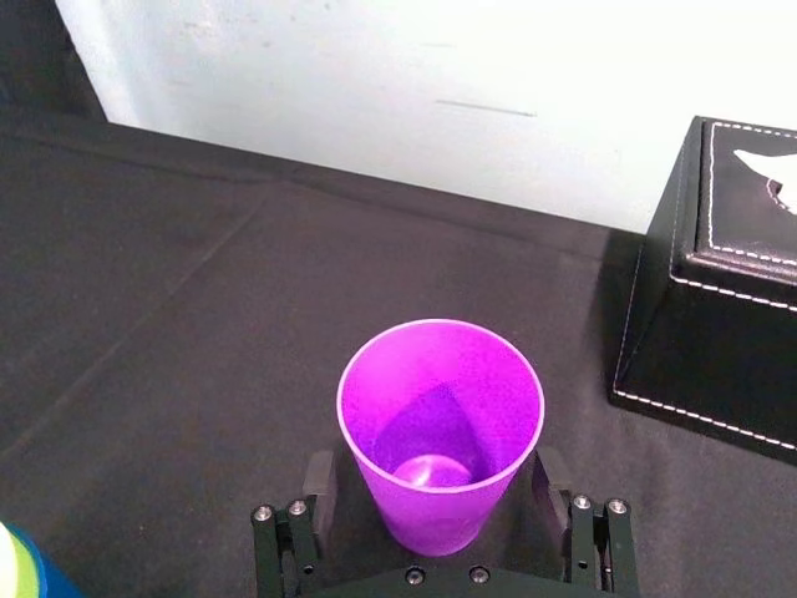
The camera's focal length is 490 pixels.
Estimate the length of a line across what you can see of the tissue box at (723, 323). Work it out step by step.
True size ≈ 14.9 cm
Opposite edges: (703, 432), (762, 127)
Apparent size = √((762 - 703)² + (432 - 127)²) = 311 px
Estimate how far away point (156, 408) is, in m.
0.246
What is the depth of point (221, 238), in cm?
34.1
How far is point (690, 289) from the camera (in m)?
0.181
